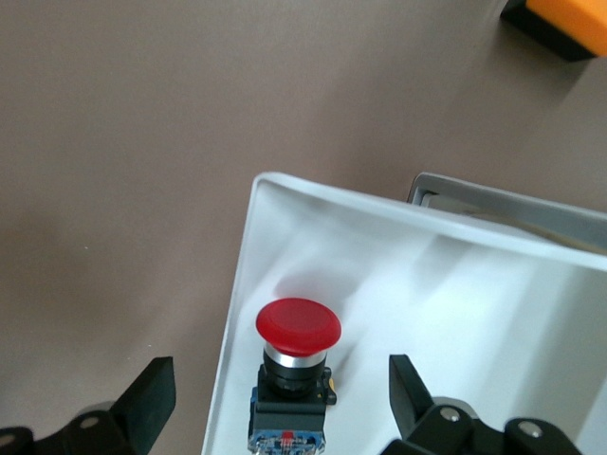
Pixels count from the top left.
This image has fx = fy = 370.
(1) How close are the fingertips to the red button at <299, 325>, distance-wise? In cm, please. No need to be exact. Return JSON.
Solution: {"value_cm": 2}
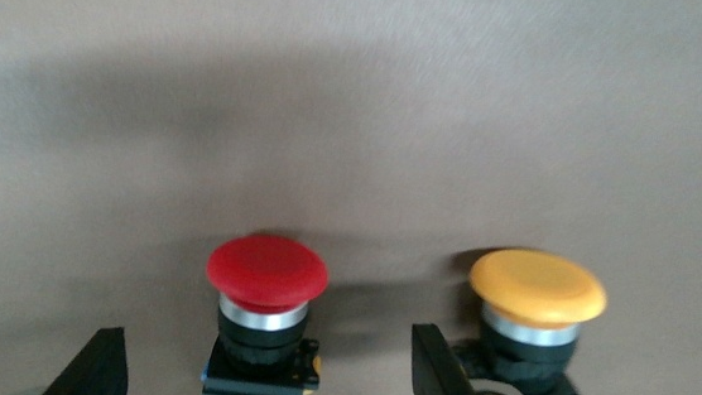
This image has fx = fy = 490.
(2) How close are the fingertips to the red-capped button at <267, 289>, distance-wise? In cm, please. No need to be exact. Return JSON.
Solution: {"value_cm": 2}
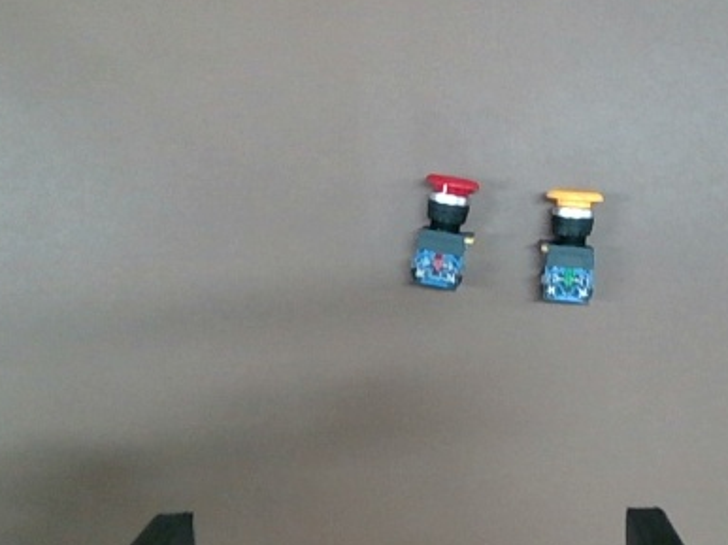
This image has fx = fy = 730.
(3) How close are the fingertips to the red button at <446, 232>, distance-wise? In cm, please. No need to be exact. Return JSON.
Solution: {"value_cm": 36}
